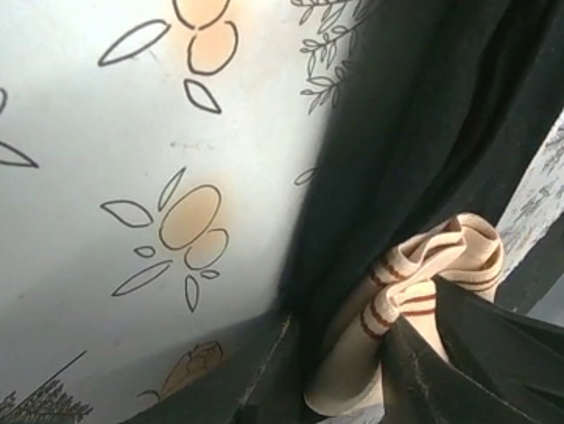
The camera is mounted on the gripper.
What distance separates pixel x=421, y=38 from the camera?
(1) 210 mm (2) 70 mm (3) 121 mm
(3)
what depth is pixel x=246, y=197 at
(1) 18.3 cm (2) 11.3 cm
(2)
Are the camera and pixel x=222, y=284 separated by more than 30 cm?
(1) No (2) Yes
(1)
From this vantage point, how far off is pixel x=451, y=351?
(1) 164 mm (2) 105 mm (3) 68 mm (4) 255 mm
(1)
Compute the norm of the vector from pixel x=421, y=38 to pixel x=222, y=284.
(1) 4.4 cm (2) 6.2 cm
(2)
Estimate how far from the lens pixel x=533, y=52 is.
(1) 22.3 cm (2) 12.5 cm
(2)
